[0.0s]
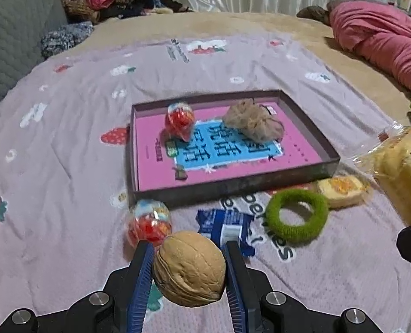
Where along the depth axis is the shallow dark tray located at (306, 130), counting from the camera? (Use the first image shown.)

about 44.8 centimetres

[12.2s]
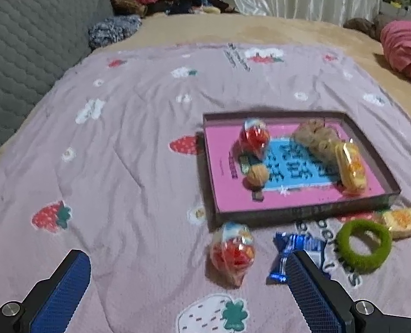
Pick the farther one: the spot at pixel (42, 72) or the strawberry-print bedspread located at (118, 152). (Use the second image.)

the spot at pixel (42, 72)

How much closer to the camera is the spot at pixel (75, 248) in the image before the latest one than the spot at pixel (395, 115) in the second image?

27.4 centimetres

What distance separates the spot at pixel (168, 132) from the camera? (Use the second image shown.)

about 48.9 centimetres

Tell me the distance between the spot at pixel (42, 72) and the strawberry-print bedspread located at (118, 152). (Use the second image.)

about 53.2 centimetres

